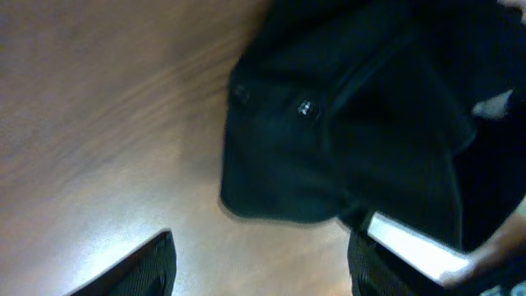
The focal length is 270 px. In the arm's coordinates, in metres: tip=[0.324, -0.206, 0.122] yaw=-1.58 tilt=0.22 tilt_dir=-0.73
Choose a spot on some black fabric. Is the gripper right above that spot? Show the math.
Black fabric: at (388, 60)
Where the gripper would land: (240, 147)
Gap right in the image ≈ 0.103 m
Gap up in the image ≈ 0.066 m
Image right, in the arm's axes = (cos(yaw), sin(yaw)) = (cos(-1.58), sin(-1.58)) = (-0.009, -1.000)
Image up, in the arm's axes = (-sin(yaw), cos(yaw)) = (1.000, -0.009)
Move = gap right × image right + gap up × image up = 0.103 × (-0.009, -1.000) + 0.066 × (1.000, -0.009) = (0.065, -0.104) m
Target = tip + move = (0.324, -0.206) + (0.065, -0.104) = (0.389, -0.310) m
Distance to move = √(0.065² + (-0.104)²) = 0.123 m
Lined up (within 0.02 m)? 0.123 ≥ 0.02, so no
